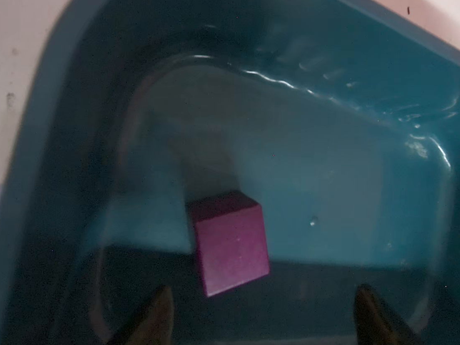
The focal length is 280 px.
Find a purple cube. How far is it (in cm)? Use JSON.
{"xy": [226, 216], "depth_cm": 11.1}
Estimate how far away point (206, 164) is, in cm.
13.5
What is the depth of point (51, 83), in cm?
5.9
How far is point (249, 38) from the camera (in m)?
0.113
